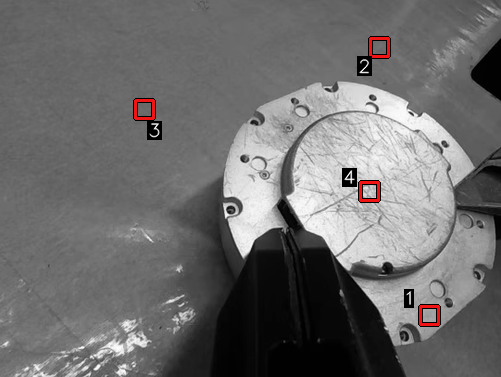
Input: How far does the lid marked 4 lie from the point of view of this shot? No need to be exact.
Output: I'd estimate 11 centimetres.
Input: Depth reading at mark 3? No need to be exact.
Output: Maybe 16 centimetres.
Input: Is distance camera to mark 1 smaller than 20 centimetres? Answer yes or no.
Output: yes
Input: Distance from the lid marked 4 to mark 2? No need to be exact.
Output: My estimate is 20 centimetres.
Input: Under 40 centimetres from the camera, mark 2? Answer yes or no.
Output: yes
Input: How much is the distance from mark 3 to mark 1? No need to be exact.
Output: Roughly 13 centimetres.
